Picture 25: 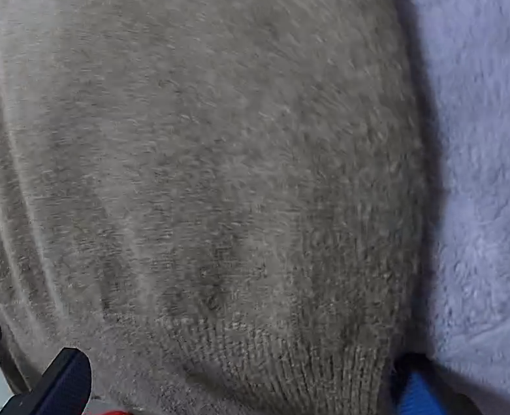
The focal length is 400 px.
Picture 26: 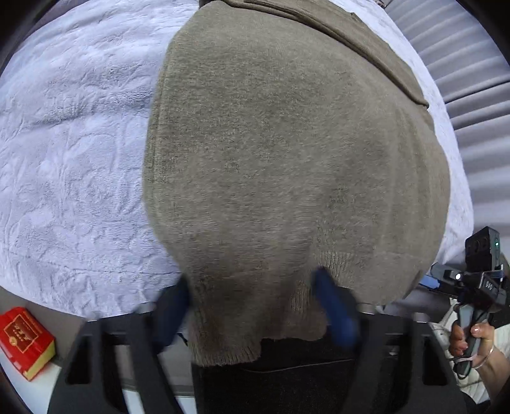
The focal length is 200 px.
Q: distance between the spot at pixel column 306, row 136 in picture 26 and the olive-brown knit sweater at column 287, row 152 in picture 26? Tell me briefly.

Roughly 19 millimeters in a straight line.

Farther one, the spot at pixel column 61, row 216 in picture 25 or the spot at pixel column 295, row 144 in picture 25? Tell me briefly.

Looks like the spot at pixel column 61, row 216 in picture 25.

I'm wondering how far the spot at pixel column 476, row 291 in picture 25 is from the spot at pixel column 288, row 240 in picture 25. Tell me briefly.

It's about 50 millimeters.

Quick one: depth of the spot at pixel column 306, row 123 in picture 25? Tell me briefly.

The spot at pixel column 306, row 123 in picture 25 sits about 95 millimeters away.

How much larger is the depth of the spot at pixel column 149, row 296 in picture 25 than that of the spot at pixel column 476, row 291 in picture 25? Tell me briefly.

45 millimeters farther.

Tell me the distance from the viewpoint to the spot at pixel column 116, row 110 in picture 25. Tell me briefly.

It's 135 millimeters away.

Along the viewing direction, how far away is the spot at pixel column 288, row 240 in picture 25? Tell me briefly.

About 102 millimeters.

